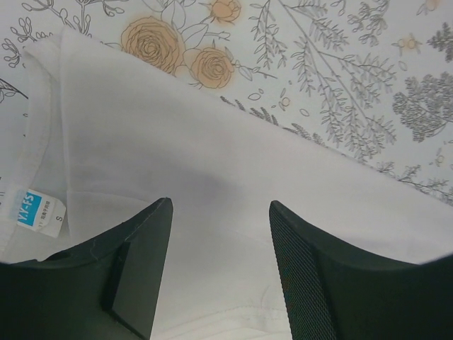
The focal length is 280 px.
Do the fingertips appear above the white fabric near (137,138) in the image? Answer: No.
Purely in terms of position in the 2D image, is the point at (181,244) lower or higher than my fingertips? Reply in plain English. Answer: In the 2D image, the point at (181,244) appears lower than the fingertips.
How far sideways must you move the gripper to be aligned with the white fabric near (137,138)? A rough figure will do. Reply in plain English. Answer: I'd say 5 centimeters left.
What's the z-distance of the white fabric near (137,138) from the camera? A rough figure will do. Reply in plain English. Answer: I'd say 18 centimeters.
